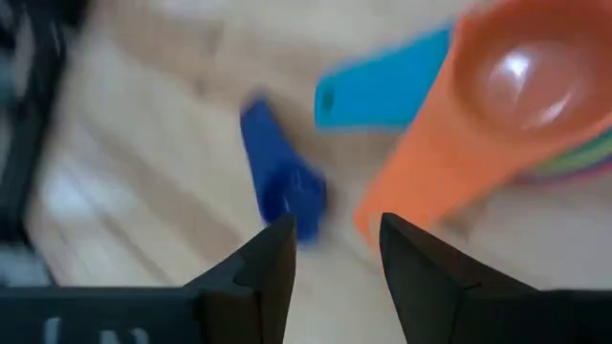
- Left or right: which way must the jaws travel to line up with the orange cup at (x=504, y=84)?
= right
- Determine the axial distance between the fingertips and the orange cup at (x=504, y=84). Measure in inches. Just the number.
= 1.5
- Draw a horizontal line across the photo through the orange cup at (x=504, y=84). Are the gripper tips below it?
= yes
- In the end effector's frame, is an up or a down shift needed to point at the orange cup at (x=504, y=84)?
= up
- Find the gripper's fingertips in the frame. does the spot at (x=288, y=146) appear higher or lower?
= higher
